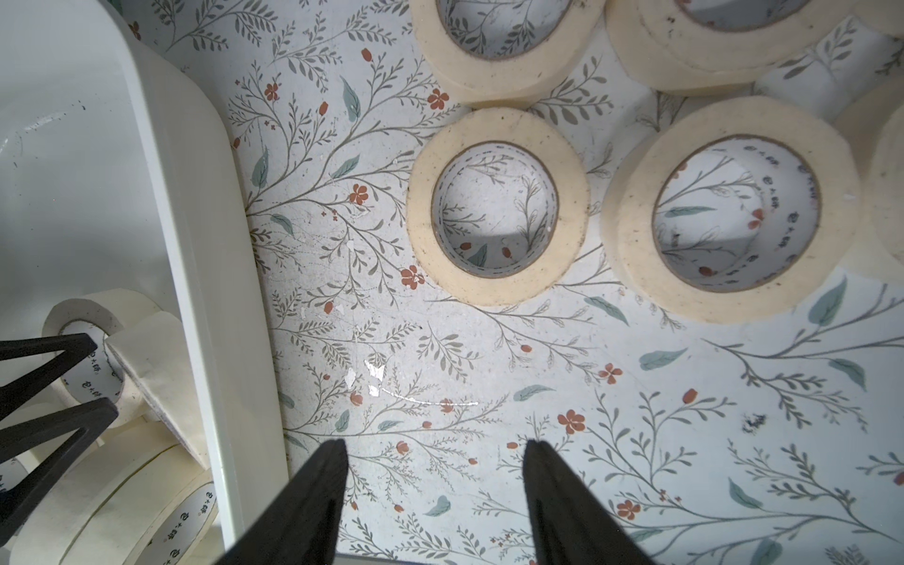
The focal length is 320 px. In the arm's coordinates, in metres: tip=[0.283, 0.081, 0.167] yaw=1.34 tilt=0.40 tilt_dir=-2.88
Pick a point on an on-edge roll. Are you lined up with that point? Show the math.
On-edge roll: at (689, 52)
Where the gripper would land: (479, 321)
Gap right in the picture ≈ 0.113 m
Gap up in the picture ≈ 0.156 m
Picture right, in the arm's axes = (cos(yaw), sin(yaw)) = (cos(1.34), sin(1.34)) = (0.229, 0.973)
Picture up, in the arm's axes = (-sin(yaw), cos(yaw)) = (-0.973, 0.229)
Move = gap right × picture right + gap up × picture up = 0.113 × (0.229, 0.973) + 0.156 × (-0.973, 0.229) = (-0.126, 0.146) m
Goal = tip + move = (0.283, 0.081) + (-0.126, 0.146) = (0.157, 0.227) m
Distance to move = √((-0.126)² + 0.146²) = 0.193 m
Lined up (within 0.02 m)? 0.193 ≥ 0.02, so no
